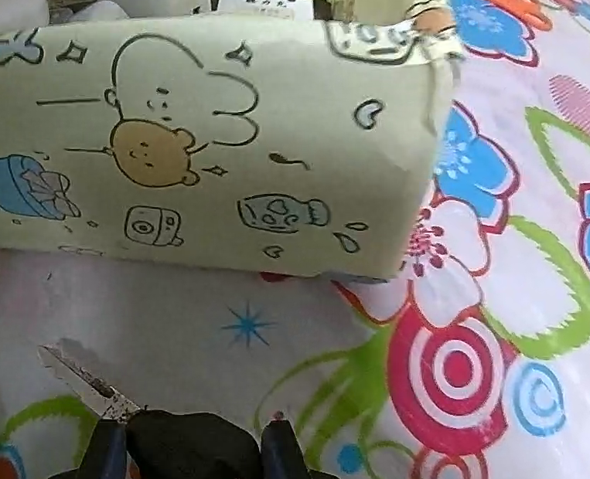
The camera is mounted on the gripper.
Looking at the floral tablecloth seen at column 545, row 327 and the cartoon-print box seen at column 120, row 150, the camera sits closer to the cartoon-print box.
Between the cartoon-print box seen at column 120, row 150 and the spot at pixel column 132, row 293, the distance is seven centimetres.
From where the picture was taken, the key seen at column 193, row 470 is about ten centimetres away.
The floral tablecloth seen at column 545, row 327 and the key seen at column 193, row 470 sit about fourteen centimetres from each other.
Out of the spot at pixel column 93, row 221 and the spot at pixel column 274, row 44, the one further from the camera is the spot at pixel column 93, row 221.
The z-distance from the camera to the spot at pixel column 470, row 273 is seventeen centimetres.
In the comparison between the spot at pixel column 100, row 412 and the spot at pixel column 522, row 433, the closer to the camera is the spot at pixel column 100, row 412.
